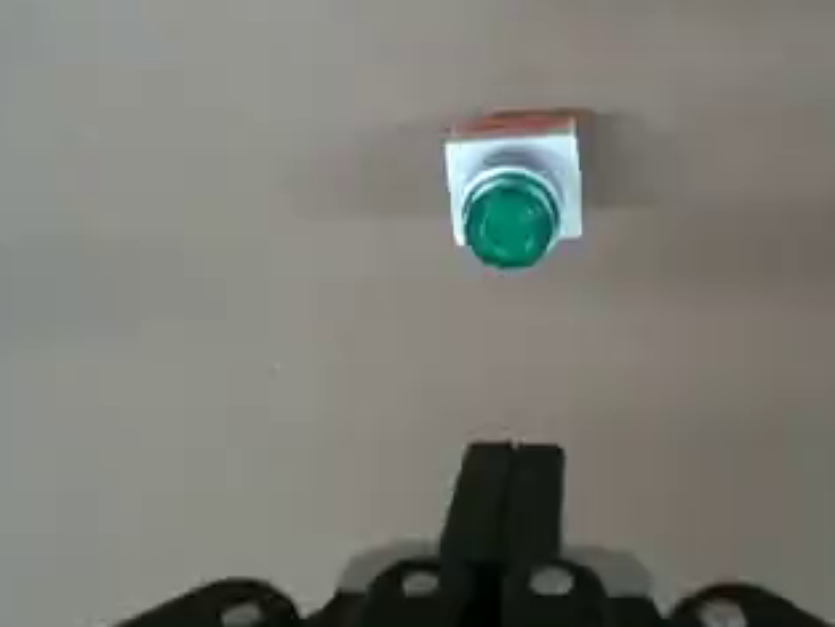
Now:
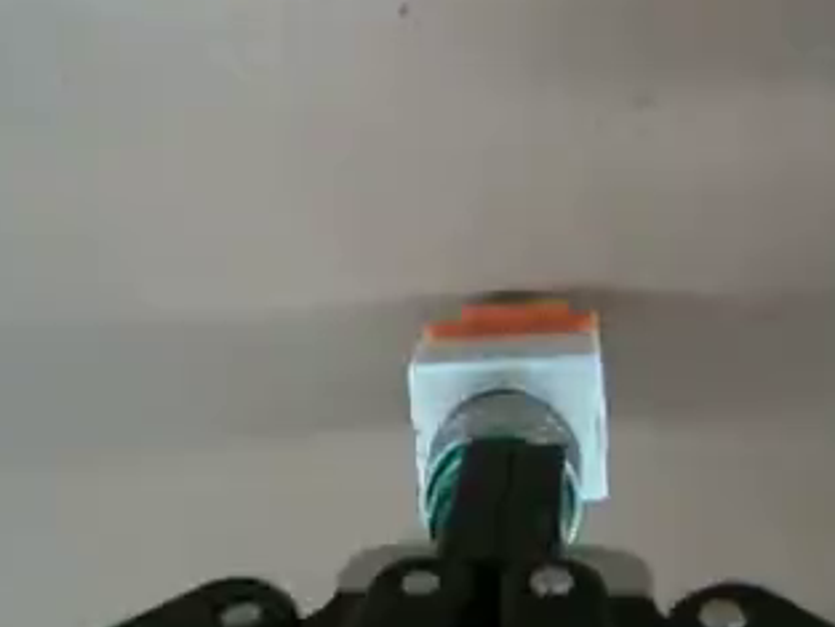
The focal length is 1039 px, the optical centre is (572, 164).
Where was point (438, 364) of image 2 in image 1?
[464, 142]
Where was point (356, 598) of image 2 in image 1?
on the gripper
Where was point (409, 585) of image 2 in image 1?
on the gripper
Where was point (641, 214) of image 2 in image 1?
[607, 56]
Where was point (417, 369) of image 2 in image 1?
[450, 146]
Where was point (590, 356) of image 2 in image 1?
[569, 133]
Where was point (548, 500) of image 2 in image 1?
on the gripper
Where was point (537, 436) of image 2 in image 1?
[534, 182]
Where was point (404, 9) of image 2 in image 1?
out of view
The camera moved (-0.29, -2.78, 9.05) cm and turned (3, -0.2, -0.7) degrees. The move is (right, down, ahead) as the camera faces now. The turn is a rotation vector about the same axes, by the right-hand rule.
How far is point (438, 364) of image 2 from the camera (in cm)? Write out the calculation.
Same point in image 1: (464, 142)
Lens distortion: small
Without the rotation = (464, 142) rotated by (-3, 0.2, 0.7) degrees = (468, 195)
Disparity in y = 195 - 364 = -169 px
Pixels from centre = 195 - 164 = 31 px
Depth = (focal length * move down - pixels from centre * move ahead) / disparity = (1039 * (-2.78) - 31 * 9.05) / (-169) = (-2888.42 - 280.55) / (-169) = -3168.97 / (-169) = 18.8 cm
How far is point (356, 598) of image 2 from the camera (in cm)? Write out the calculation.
Same point in image 1: it moves with the camera, so can't triangulate
Depth ~ 10.8 cm
